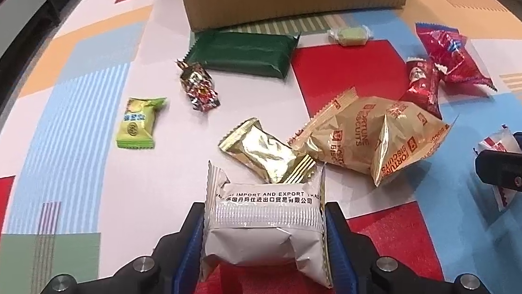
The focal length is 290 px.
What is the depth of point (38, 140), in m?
0.21
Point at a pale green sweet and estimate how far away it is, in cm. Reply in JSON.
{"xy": [348, 36], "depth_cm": 23.4}
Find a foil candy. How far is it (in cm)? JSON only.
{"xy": [200, 86], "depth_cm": 20.1}
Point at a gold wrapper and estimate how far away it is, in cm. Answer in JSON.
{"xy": [263, 152], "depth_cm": 16.5}
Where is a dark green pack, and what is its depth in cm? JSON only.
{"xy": [244, 53], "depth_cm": 22.6}
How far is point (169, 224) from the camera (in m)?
0.15
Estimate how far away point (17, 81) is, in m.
1.04
